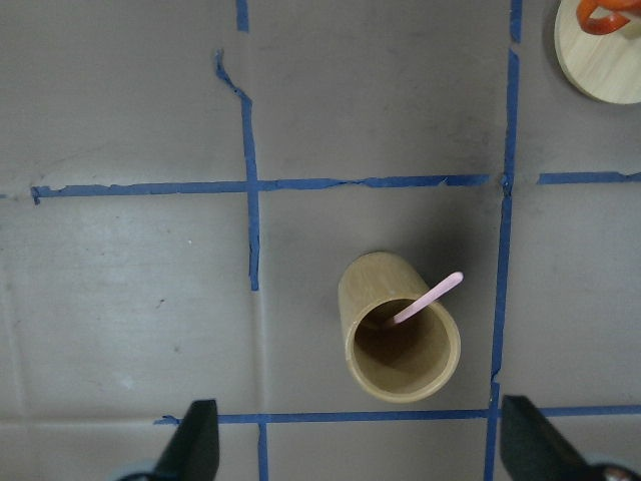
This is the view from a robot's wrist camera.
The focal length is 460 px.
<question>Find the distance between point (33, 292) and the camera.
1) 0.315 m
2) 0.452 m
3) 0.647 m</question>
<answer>2</answer>
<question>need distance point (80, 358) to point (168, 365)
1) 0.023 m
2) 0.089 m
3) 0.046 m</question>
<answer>2</answer>
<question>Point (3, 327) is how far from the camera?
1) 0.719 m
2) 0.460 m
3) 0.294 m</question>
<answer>2</answer>
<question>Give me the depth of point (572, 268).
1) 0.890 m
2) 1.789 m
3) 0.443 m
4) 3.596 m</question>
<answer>3</answer>
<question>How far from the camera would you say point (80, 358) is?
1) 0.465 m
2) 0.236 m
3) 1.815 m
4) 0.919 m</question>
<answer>1</answer>
